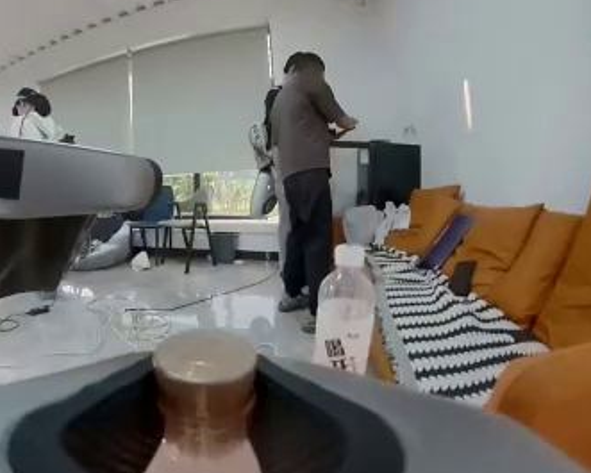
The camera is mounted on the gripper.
(1) What's the length of the vector from the point at x=272, y=340 to the point at x=115, y=331 (m)? Just the number.
Solution: 0.92
(2) What's the camera's distance to the point at x=272, y=340 (m)? Just the number.
Solution: 1.45
(3) I'd like to know which is nearer the camera: the point at x=174, y=75 or the point at x=416, y=240.
Solution: point at x=416, y=240
(4) how far away is the point at x=449, y=163 from the camera in this shot
Give it in m. Just the number.
Solution: 1.74
(5) Estimate depth: the point at x=115, y=331. Give it in m. Just the number.
Solution: 1.28
(6) What's the range from the camera to the point at x=97, y=33 (m)? Just the number.
Solution: 2.42
(7) does the camera sit more than 0.95 meters from the point at x=38, y=50
True or false?
Solution: true
